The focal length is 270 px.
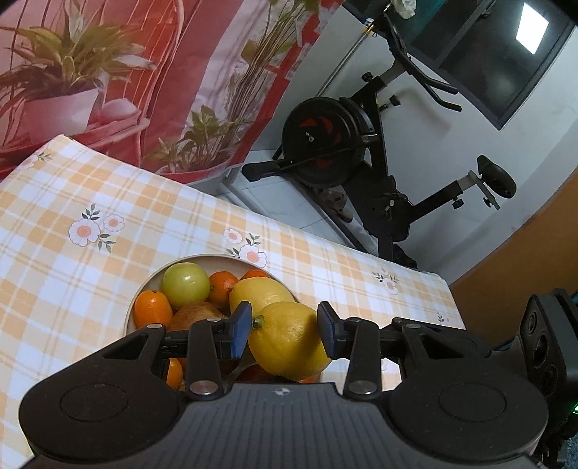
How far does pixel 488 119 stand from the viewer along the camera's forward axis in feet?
3.093

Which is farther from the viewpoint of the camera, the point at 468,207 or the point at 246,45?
the point at 468,207

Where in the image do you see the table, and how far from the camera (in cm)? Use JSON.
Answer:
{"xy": [72, 252], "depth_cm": 22.1}

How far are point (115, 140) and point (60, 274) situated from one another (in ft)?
1.191

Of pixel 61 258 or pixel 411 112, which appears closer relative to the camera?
pixel 61 258

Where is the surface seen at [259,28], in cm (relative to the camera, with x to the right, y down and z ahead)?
(-5.5, -51.8, 49.1)

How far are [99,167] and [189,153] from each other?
42.2 cm

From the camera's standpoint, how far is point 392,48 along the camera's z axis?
766mm

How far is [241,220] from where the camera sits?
1.274ft

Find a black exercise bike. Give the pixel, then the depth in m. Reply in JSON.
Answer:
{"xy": [361, 144], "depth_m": 1.127}

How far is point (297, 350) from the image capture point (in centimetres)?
15.2

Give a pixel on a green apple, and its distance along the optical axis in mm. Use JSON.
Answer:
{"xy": [185, 285], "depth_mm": 223}

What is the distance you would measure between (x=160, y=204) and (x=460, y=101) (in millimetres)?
1426

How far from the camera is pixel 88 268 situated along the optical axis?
0.732 feet

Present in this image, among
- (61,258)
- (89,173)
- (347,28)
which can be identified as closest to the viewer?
(61,258)

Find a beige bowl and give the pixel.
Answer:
(202, 258)

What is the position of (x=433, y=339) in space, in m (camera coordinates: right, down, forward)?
(0.054, 0.034, 0.082)

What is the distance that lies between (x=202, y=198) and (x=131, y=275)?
6.65 inches

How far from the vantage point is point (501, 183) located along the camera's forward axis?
75.7cm

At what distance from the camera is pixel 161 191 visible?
343mm

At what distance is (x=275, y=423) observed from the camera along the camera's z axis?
4.8 cm

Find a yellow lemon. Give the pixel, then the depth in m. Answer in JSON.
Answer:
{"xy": [289, 341], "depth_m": 0.154}
